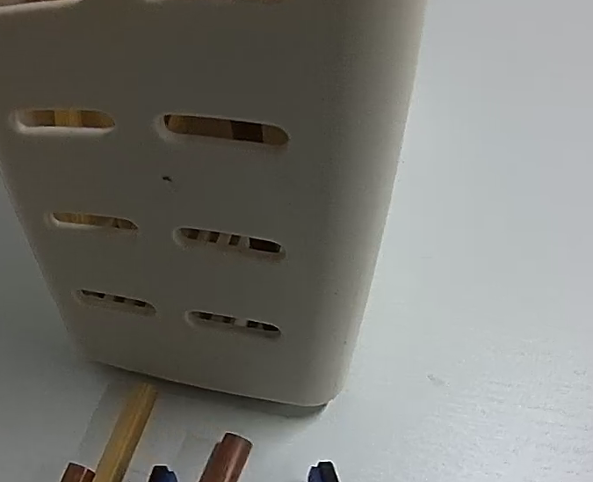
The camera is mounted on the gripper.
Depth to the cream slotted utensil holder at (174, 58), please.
From the lens, the cream slotted utensil holder at (174, 58) is about 7.2 cm away.

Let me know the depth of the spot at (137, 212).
From the viewpoint of this photo, the spot at (137, 212) is 9.6 cm away.

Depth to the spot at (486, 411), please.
The photo places the spot at (486, 411) at a depth of 14.1 cm.

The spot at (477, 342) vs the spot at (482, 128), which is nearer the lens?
Comparing the spot at (477, 342) with the spot at (482, 128), the nearer to the camera is the spot at (477, 342).

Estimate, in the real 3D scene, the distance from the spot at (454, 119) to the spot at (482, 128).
distance from the spot at (454, 119) to the spot at (482, 128) is roughly 1.4 cm

